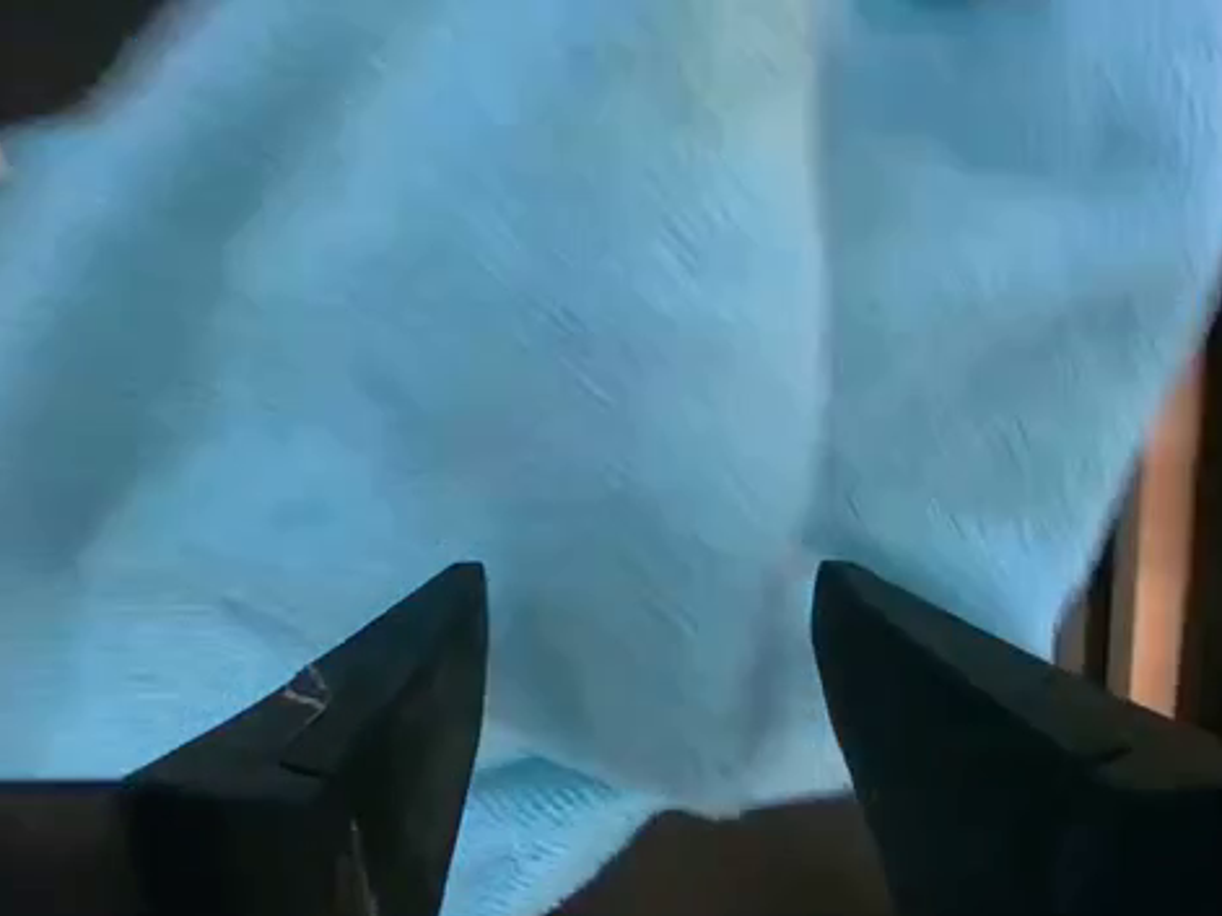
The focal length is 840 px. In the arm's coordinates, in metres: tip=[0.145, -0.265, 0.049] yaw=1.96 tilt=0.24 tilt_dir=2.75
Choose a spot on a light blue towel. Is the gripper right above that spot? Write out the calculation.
Light blue towel: pixel (642, 299)
Going straight down, the gripper lands at: (631, 552)
Error right in the picture ≈ 0.001 m
Error up in the picture ≈ 0.040 m
Picture right, in the arm's axes = (cos(yaw), sin(yaw)) = (cos(1.96), sin(1.96)) = (-0.379, 0.925)
Picture up, in the arm's axes = (-sin(yaw), cos(yaw)) = (-0.925, -0.379)
Move = error right × picture right + error up × picture up = 0.001 × (-0.379, 0.925) + 0.040 × (-0.925, -0.379) = (-0.037, -0.014) m
Goal = tip + move = (0.145, -0.265) + (-0.037, -0.014) = (0.108, -0.279) m
Distance to move = √((-0.037)² + (-0.014)²) = 0.040 m
Lined up (within 0.02 m)? 0.040 ≥ 0.02, so no
